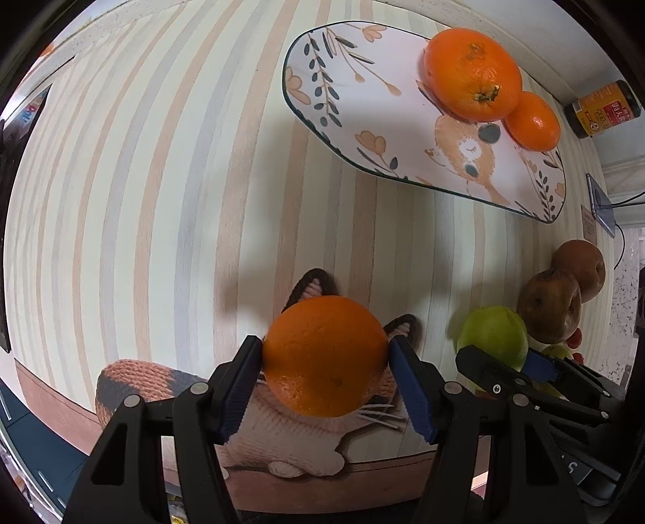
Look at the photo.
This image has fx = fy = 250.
[request] Calculate the distance from the patterned tray at (x=363, y=117) to the surface at (x=406, y=211). Measure in cm. Tell me briefly.
[reply] It's about 7.1 centimeters.
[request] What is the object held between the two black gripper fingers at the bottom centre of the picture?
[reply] An orange
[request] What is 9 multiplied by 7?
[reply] 63
[request] Compute the depth of the patterned tray at (x=363, y=117) in camera coordinates. Measure in cm. Tell me briefly.
[reply] It's about 14.0 centimeters away.
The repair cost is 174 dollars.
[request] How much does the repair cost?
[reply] The repair costs 174 dollars.
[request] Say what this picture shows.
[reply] A black robotic gripper holds a piece of fruit above a striped surface, with more fruit and a decorated tray nearby.
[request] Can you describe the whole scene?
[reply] A wide-angle view looks down on a surface with pale stripes and a cat design, where a black gripper is holding an orange. Two more orange fruits rest on a white tray decorated with leaves and an animal, and green and brownish fruits sit at the right. A small bottle with an orange label and a dark lid is near the upper right corner.
